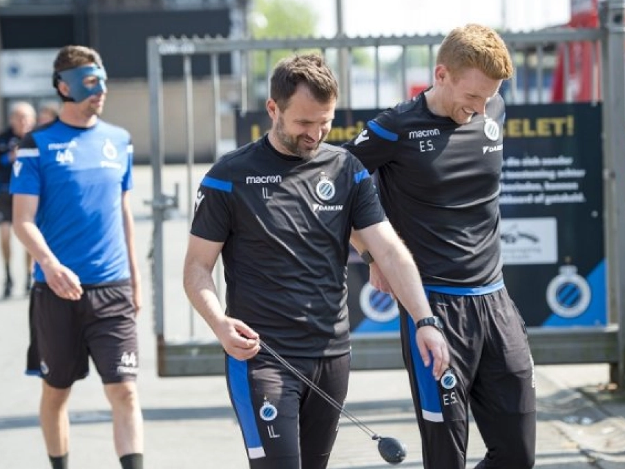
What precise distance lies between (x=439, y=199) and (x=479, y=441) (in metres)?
5.34

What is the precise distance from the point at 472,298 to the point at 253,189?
1.22 metres

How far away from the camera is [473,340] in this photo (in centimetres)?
922

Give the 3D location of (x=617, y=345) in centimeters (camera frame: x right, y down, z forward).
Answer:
(189, 69, 1605)

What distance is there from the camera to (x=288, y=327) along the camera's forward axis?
8531mm

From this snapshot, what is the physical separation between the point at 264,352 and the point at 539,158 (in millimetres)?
7523

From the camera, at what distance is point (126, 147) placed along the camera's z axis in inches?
474

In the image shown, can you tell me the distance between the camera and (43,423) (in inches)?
473

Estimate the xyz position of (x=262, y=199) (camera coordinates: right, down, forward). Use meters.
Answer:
(-0.16, -0.11, 8.47)

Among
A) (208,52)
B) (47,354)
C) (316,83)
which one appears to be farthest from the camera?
(208,52)

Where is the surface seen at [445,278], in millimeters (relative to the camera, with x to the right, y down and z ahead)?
(478, 159, 9316)

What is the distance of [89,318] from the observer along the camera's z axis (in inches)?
455

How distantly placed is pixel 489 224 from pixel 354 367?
20.3ft

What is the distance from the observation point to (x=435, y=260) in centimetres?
934

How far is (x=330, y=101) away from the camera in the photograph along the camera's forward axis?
27.2 feet

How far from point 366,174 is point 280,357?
0.78 m

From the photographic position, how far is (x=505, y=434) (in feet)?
30.6

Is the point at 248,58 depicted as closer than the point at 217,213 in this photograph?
No

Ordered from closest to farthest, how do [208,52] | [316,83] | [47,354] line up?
[316,83] < [47,354] < [208,52]

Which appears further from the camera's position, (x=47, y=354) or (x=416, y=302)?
(x=47, y=354)

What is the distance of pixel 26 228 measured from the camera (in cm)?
1128

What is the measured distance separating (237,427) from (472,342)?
21.3 ft

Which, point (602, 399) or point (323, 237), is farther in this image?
point (602, 399)
